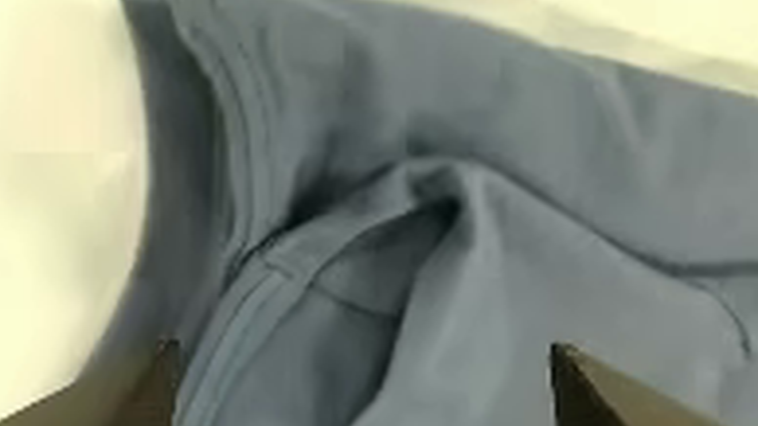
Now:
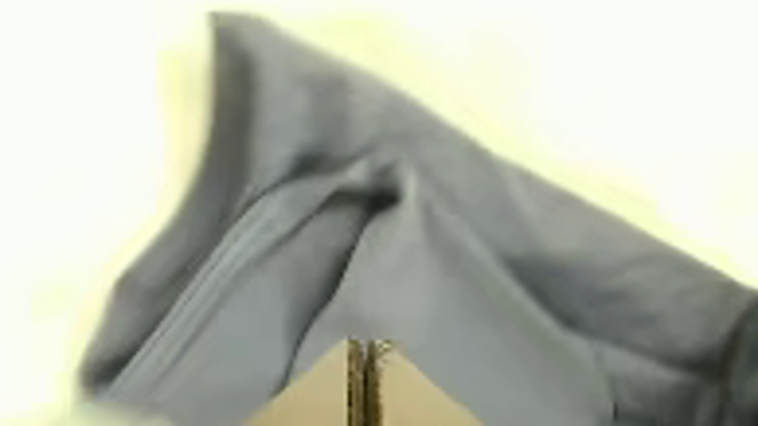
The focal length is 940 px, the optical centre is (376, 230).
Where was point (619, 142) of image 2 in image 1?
out of view
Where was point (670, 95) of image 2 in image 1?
out of view
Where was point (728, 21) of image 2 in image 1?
out of view
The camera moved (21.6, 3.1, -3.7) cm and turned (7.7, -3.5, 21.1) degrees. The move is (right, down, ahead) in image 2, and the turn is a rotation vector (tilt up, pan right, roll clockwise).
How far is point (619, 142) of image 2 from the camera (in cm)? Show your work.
Match in image 1: out of view, so can't triangulate
Estimated depth ≈ 50.4 cm
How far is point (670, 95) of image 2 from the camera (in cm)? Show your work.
Match in image 1: out of view, so can't triangulate
Estimated depth ≈ 52.0 cm
